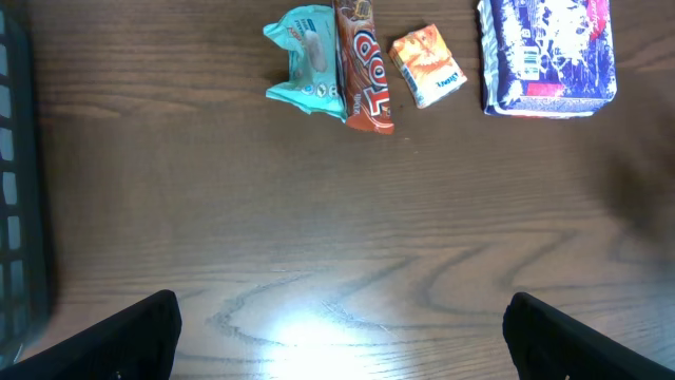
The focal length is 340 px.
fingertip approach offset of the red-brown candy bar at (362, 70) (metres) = 0.284
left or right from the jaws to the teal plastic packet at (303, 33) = left
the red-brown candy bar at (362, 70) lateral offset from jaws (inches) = 0.9 right
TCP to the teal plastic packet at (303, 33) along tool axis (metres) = 0.287
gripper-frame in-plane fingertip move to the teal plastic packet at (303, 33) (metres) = 0.035 left and 0.064 up
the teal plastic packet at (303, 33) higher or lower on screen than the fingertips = higher
